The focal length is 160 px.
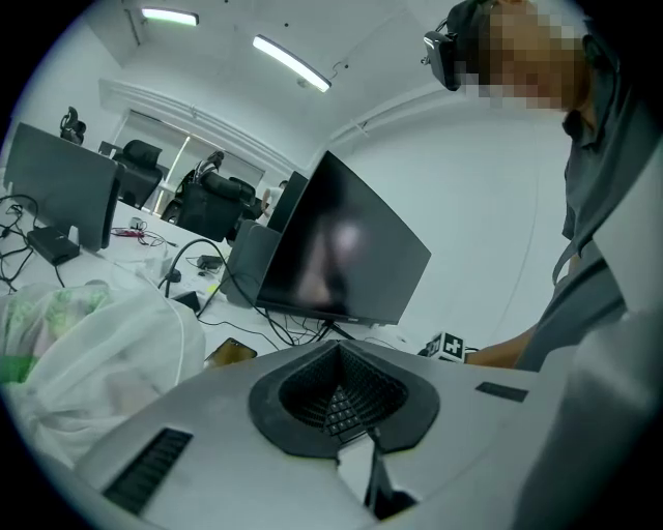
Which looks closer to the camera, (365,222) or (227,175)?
(365,222)

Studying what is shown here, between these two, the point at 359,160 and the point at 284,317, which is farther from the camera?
the point at 359,160

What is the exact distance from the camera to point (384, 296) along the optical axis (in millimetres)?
538

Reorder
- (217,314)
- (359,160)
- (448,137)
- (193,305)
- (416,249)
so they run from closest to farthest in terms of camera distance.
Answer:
(193,305) < (217,314) < (416,249) < (448,137) < (359,160)

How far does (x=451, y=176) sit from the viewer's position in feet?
3.345

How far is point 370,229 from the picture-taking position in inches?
15.87

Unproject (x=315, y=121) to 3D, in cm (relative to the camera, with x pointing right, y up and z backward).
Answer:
(-35.5, 268.3, -231.1)

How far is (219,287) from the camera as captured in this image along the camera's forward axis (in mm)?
364

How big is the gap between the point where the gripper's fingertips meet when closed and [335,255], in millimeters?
274

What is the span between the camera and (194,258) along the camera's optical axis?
50.5 centimetres

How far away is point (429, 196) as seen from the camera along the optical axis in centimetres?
113.7

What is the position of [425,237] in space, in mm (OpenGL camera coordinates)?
(675, 204, -1064)

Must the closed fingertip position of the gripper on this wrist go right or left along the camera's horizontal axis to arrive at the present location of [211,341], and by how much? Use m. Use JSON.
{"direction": "left", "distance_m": 0.271}

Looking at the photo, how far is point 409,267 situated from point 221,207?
59.02 inches

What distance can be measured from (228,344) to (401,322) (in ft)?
3.298

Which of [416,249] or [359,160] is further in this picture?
[359,160]

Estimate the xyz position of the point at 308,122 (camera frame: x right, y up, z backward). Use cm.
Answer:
(-48.3, 261.9, -227.2)

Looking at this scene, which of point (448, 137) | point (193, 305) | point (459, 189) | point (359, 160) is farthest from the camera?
point (359, 160)

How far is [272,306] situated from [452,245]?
43.11 inches

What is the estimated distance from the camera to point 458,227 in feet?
2.914

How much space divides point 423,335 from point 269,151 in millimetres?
3160

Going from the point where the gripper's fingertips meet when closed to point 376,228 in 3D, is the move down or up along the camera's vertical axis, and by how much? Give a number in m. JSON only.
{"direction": "up", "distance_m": 0.154}

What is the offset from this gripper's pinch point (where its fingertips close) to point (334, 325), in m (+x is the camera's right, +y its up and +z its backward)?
(-0.009, -0.173, -0.449)

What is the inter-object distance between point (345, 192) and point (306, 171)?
2743 mm

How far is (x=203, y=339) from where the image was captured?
17.7 cm

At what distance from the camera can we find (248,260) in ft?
1.247

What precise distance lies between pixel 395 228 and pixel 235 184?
1344 mm
